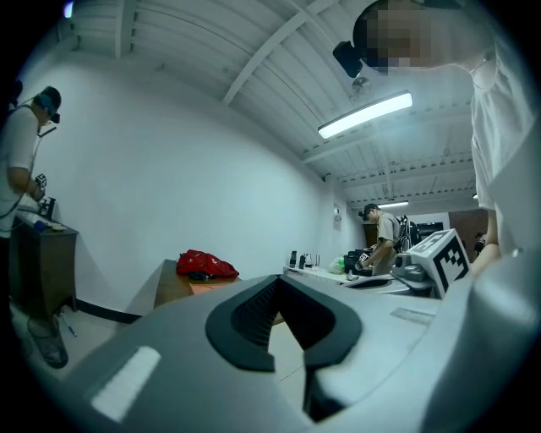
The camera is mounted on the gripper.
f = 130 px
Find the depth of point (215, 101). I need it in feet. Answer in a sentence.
The depth is 4.1 ft.
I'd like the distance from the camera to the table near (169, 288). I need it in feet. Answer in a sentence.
The table near (169, 288) sits about 1.6 ft away.
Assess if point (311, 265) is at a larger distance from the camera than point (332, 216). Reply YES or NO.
NO
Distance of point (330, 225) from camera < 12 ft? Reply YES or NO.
YES
